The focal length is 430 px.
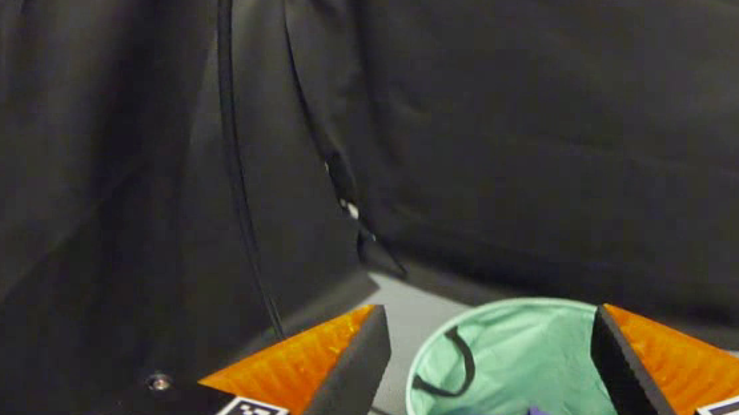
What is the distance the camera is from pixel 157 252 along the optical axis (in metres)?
0.753

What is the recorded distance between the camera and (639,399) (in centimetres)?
8.5

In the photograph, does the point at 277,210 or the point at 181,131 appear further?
the point at 277,210

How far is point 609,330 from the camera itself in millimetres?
123

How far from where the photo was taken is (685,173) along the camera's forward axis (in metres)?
0.683

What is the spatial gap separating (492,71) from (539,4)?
183 millimetres

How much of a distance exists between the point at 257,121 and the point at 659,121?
839 millimetres

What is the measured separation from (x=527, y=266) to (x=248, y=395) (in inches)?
40.64

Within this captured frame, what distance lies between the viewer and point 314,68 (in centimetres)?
93.4

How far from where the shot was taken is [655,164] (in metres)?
0.708

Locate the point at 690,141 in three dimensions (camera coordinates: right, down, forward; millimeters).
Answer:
(614, -124, 644)

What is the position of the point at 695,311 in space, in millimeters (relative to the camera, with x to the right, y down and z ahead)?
(770, 349, 812)

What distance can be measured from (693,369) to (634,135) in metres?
0.779

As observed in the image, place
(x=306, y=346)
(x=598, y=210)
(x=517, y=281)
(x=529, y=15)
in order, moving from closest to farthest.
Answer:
(x=306, y=346) < (x=529, y=15) < (x=598, y=210) < (x=517, y=281)

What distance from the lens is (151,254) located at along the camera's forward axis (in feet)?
2.429

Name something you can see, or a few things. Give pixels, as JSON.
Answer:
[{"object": "green laundry hamper", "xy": [533, 389]}]

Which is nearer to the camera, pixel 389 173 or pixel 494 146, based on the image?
pixel 494 146

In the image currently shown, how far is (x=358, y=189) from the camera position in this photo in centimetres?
116.9
